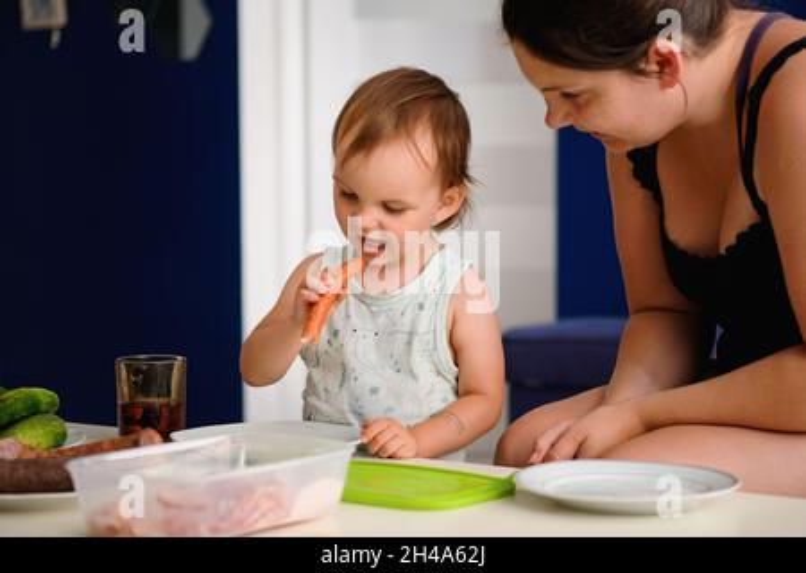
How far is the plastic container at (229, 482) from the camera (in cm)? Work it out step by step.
Endpoints: (78, 504), (348, 464)
True size ≈ 23.7 cm
Size in the image = √((348 − 78)² + (504 − 464)²) = 273 px
Focal length ≈ 2250 px
Distance = focal length × true size ÷ size in the image = 2250 × 23.7 ÷ 273 = 195.3 cm
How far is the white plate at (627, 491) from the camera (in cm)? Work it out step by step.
Endpoints: (513, 478), (735, 491)
True size ≈ 20.7 cm
Size in the image = √((735 − 513)² + (491 − 478)²) = 222 px
Distance = focal length × true size ÷ size in the image = 2250 × 20.7 ÷ 222 = 209.8 cm
